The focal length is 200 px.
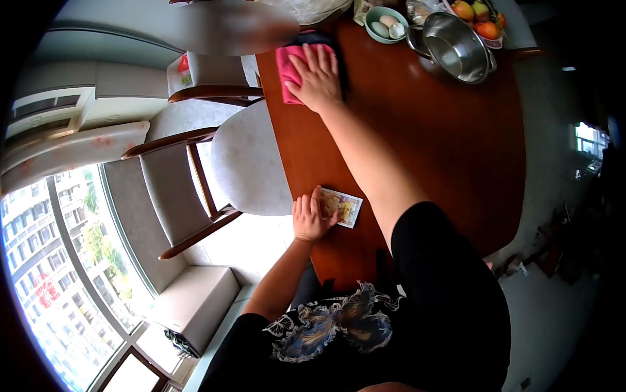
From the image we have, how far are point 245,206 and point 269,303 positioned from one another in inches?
23.04

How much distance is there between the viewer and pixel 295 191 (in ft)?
1.760

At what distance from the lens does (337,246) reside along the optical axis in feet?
1.819

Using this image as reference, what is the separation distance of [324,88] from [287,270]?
16.02 inches

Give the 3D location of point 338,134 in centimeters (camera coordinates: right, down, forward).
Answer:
(5.1, -12.0, 38.1)

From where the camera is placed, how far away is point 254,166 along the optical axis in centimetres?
79.8

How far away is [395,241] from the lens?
259mm

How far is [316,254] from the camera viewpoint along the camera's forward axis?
57.5 centimetres

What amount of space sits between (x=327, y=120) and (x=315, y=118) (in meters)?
0.072

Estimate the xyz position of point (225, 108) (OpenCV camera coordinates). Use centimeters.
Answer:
(-59.6, -59.5, 118.6)

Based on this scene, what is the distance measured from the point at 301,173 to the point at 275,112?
0.173 meters

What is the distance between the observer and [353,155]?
14.25 inches

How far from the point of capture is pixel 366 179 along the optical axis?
348 mm

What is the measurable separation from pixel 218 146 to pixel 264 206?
1.115 ft

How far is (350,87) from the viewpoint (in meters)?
0.420

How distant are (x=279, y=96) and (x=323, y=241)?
0.408m

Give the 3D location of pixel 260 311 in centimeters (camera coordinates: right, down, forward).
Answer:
(-10.6, 23.4, 34.9)

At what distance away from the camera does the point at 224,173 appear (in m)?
0.842
